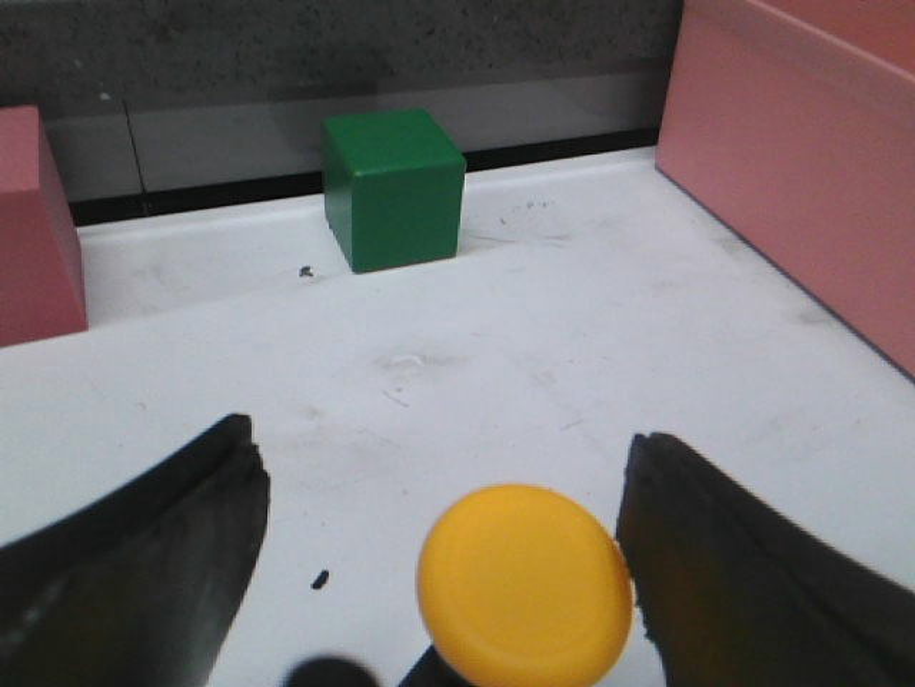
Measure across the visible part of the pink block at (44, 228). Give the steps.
Real size ~ 7.6 cm
Endpoints: (44, 128), (44, 338)
Size in the image = 338 - 128 = 210 px
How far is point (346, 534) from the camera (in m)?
0.207
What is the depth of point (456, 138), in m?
0.363
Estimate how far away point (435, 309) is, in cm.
28.9
